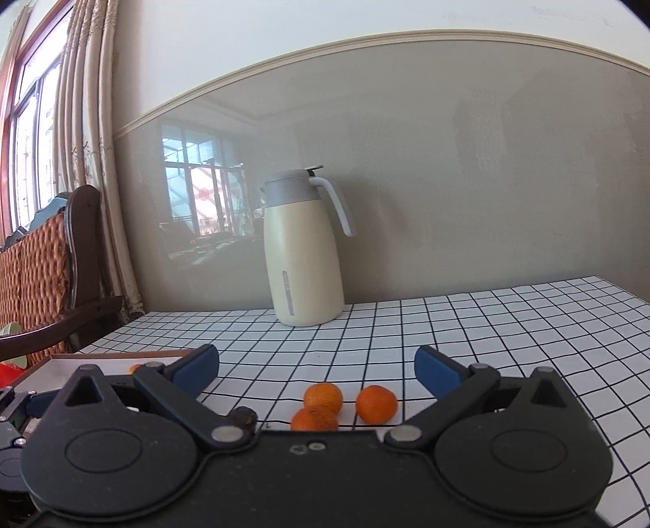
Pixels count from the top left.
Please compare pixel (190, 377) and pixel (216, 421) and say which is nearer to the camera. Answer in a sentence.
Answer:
Pixel (216, 421) is closer.
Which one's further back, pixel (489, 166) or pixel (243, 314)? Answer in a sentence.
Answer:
Pixel (243, 314) sits farther back.
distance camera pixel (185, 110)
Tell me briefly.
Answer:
63.9 cm from the camera.
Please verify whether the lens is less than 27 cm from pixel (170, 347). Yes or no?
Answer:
No.
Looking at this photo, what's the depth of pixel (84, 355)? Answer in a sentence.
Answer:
I'd estimate 38.1 cm.
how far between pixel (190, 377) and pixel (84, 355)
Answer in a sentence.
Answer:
I get 45.3 cm.
